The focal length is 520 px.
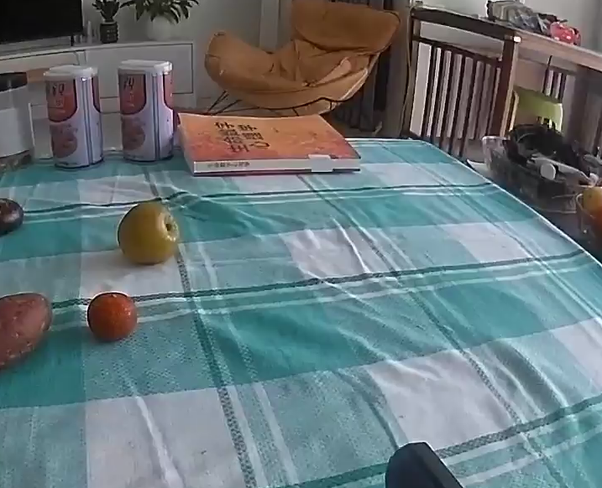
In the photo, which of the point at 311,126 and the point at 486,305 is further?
the point at 311,126

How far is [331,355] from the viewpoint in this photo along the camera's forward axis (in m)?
0.32

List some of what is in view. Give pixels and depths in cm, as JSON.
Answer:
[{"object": "teal-and-white checked tablecloth", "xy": [242, 392], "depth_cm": 28.5}]

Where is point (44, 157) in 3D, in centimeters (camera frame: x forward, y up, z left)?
(59.6, 11.8, 32.1)

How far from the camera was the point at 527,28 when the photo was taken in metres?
2.08

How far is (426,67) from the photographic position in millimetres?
2338

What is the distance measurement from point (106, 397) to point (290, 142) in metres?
0.43

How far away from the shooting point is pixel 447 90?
7.375 feet

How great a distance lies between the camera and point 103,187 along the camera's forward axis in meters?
0.52

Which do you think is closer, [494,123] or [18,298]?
[18,298]

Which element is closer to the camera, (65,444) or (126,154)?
(65,444)

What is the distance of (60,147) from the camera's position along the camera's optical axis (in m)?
0.55

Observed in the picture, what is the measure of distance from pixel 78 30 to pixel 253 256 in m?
2.70

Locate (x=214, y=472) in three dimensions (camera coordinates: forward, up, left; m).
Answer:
(0.231, -0.111, 0.038)

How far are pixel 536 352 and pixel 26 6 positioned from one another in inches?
115.29

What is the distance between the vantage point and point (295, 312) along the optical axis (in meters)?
0.36

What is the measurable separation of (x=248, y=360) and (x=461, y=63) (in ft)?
7.10

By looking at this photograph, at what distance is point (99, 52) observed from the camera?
2.52 meters
